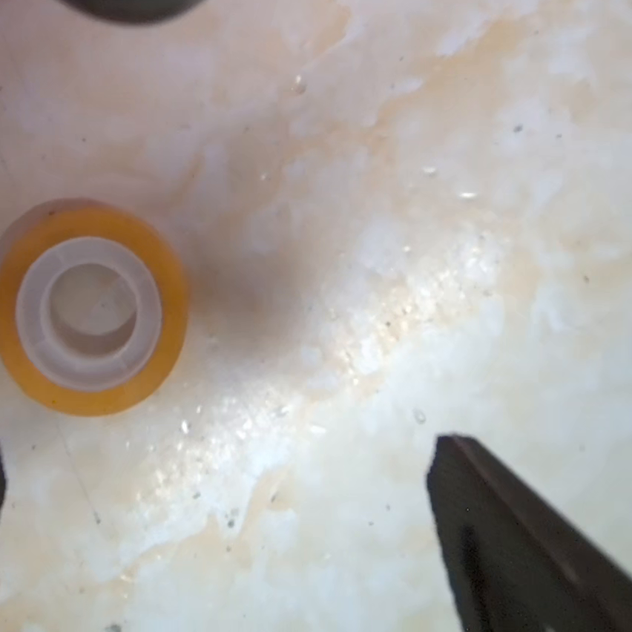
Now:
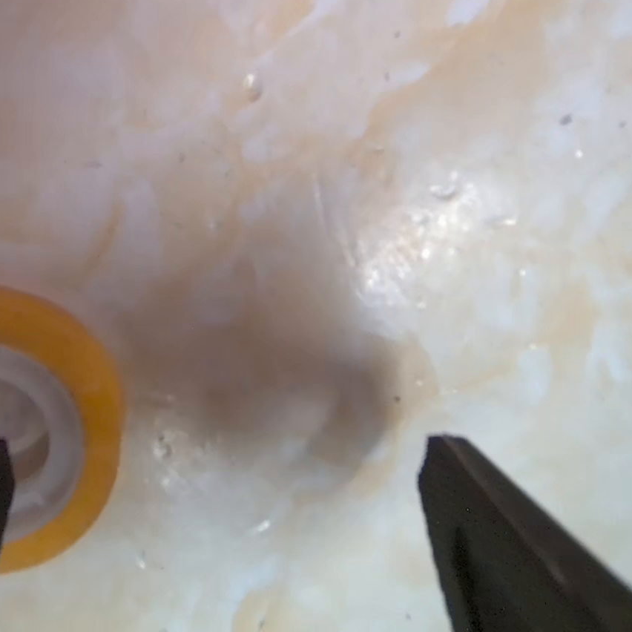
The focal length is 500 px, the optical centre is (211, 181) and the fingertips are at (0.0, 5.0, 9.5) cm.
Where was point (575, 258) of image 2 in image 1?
[524, 231]
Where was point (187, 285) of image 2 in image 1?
[242, 220]
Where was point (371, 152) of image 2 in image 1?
[378, 137]
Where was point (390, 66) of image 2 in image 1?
[395, 79]
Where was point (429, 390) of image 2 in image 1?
[412, 319]
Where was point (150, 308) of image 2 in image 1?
[214, 233]
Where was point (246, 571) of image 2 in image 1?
[266, 450]
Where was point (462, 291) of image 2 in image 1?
[439, 246]
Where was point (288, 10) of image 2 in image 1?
[327, 35]
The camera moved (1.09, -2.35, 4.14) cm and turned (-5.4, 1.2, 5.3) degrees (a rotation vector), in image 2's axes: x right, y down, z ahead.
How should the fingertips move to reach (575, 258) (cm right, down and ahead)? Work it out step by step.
In image 1: (524, 231)
Lens distortion: small
Corrected for the turn = (524, 231) rotated by (5.4, -1.2, -5.3) degrees = (510, 155)
Disparity in y = 155 − 258 = -103 px
Pixels from centre = 155 − 181 = -26 px
Depth = (focal length × move down − pixels from centre × move ahead) / disparity = (500 × (-2.35) − (-26) × 4.14) / (-103) = (-1175 − (-107.64)) / (-103) = -1067.36 / (-103) = 10.4 cm
Right of the camera = (x − centre x) × depth / focal length = (575 − 211) × 10.4 / 500 = 7.6 cm
Down from the camera = (y − centre y) × depth / focal length = (258 − 181) × 10.4 / 500 = 1.6 cm
Offset = (right, down, depth) − fingertips = (7.6, 1.6, 10.4) − (0.0, 5.0, 9.5) = (7.6, -3.4, 0.9) cm
Between the fingers? no
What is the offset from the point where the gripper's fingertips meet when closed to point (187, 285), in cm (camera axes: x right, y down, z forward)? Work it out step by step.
In image 1: (242, 220)
Lens distortion: small
Corrected for the turn = (242, 220) rotated by (5.4, -1.2, -5.3) degrees = (233, 170)
Disparity in y = 170 − 285 = -115 px
Pixels from centre = 170 − 181 = -11 px
Depth = (focal length × move down − pixels from centre × move ahead) / disparity = (500 × (-2.35) − (-11) × 4.14) / (-115) = (-1175 − (-45.54)) / (-115) = -1129.46 / (-115) = 9.8 cm
Right of the camera = (x − centre x) × depth / focal length = (187 − 211) × 9.8 / 500 = -0.5 cm
Down from the camera = (y − centre y) × depth / focal length = (285 − 181) × 9.8 / 500 = 2.0 cm
Offset = (right, down, depth) − fingertips = (-0.5, 2.0, 9.8) − (0.0, 5.0, 9.5) = (-0.5, -3.0, 0.3) cm
Between the fingers? no
